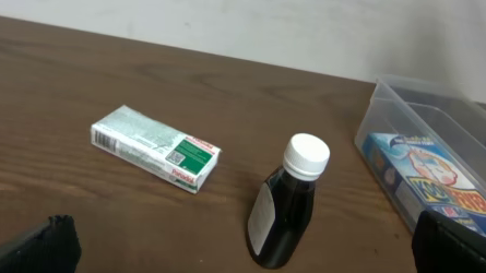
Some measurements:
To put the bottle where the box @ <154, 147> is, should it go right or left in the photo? left
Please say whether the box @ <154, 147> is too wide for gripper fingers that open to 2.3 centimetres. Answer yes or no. yes
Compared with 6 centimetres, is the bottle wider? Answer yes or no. no
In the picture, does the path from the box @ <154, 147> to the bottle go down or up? down
